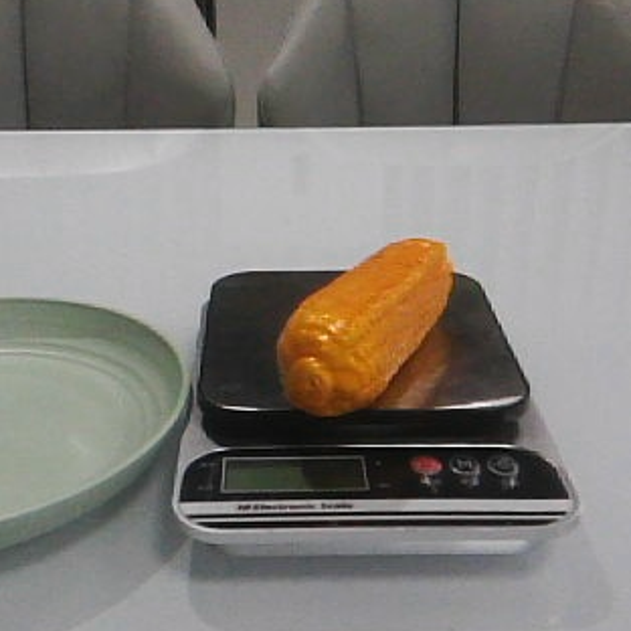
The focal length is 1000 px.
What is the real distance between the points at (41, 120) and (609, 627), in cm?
102.8
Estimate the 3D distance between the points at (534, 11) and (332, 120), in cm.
28.0
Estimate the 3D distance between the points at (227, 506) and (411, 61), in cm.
94.5
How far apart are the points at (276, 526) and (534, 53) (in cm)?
97.1
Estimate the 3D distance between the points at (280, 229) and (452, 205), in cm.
13.7
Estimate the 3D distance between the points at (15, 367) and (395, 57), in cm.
82.5
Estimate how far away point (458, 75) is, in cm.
122.4
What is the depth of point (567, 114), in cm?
117.2
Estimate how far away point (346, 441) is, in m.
0.397
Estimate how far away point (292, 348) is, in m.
0.372
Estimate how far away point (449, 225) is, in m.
0.709
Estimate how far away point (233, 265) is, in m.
0.650
